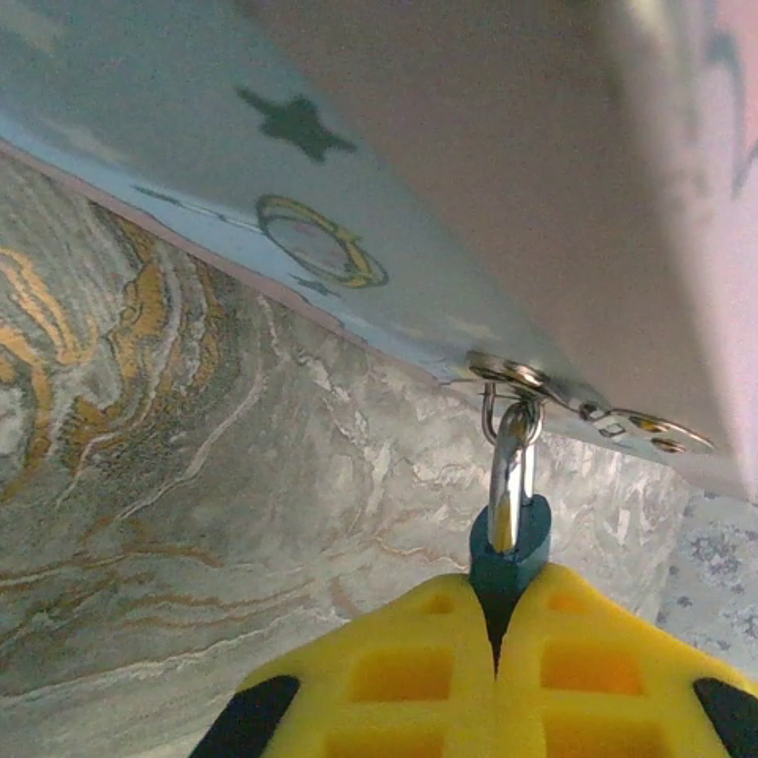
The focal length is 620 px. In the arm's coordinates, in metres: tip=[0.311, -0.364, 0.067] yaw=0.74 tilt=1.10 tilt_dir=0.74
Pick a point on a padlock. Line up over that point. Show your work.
Padlock: pixel (509, 550)
Spot straight below the gripper: (259, 518)
Offset right in the picture ≈ 0.000 m
Offset up in the picture ≈ 0.013 m, ignoring height (the point only appears below the landing spot because of the viewpoint)
Picture right, in the arm's axes = (cos(yaw), sin(yaw)) = (cos(0.74), sin(0.74)) = (0.738, 0.674)
Picture up, in the arm's axes = (-sin(yaw), cos(yaw)) = (-0.674, 0.738)
Move = offset right × picture right + offset up × picture up = 0.000 × (0.738, 0.674) + 0.013 × (-0.674, 0.738) = (-0.009, 0.010) m
Goal = tip + move = (0.311, -0.364) + (-0.009, 0.010) = (0.302, -0.354) m
Distance to move = √((-0.009)² + 0.010²) = 0.013 m
Lined up to begin with (within 0.02 m)? 0.013 < 0.02, so yes
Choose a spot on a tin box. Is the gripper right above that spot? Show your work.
Tin box: pixel (446, 190)
Spot straight below the gripper: (259, 518)
Offset right in the picture ≈ -0.017 m, ignoring height (the point only appears right of the landing spot because of the viewpoint)
Offset up in the picture ≈ 0.064 m
Picture right, in the arm's axes = (cos(yaw), sin(yaw)) = (cos(0.74), sin(0.74)) = (0.738, 0.674)
Picture up, in the arm's axes = (-sin(yaw), cos(yaw)) = (-0.674, 0.738)
Move = offset right × picture right + offset up × picture up = -0.017 × (0.738, 0.674) + 0.064 × (-0.674, 0.738) = (-0.056, 0.036) m
Goal = tip + move = (0.311, -0.364) + (-0.056, 0.036) = (0.255, -0.328) m
Distance to move = √((-0.056)² + 0.036²) = 0.067 m
Lined up (within 0.02 m)? 0.067 ≥ 0.02, so no
